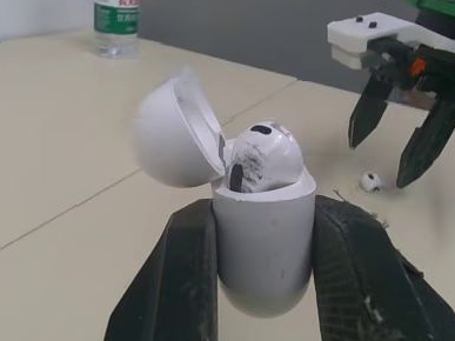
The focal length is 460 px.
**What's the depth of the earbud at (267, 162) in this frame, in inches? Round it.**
3

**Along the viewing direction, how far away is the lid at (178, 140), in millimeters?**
85

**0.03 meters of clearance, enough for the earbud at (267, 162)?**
yes

